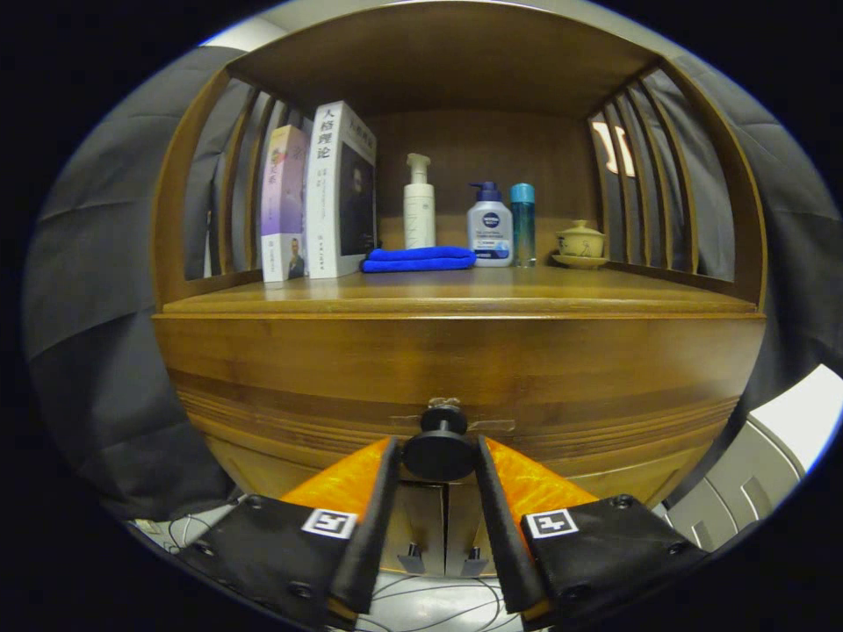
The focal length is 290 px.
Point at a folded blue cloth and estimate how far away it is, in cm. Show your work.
Pixel: (419, 255)
Opposite edges: (362, 262), (475, 257)
Apparent size = sqrt((475 - 362)^2 + (262 - 257)^2) = 113 px
True size: about 13.6 cm
Distance from the camera = focal length * true size / apparent size = 290 * 13.6 / 113 = 34.9 cm
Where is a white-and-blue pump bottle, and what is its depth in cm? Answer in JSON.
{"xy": [490, 226], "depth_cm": 36.0}
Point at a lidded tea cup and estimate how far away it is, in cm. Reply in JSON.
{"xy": [580, 243], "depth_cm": 36.9}
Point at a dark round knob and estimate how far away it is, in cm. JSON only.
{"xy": [438, 451], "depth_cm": 12.6}
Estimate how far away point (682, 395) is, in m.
0.157
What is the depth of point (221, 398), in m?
0.184
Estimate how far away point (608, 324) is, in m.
0.147
